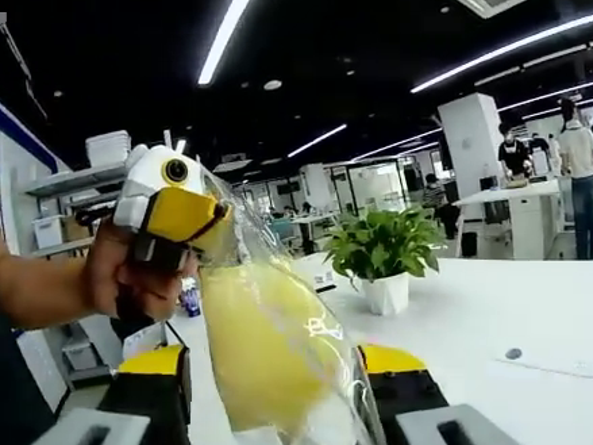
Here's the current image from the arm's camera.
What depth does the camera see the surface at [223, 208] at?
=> Looks like 12.9 cm.
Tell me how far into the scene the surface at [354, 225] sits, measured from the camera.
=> Somewhere near 82.6 cm.
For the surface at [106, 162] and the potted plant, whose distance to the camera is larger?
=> Farther: the surface at [106, 162]
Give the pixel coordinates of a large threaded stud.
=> There isn't a large threaded stud in this view.
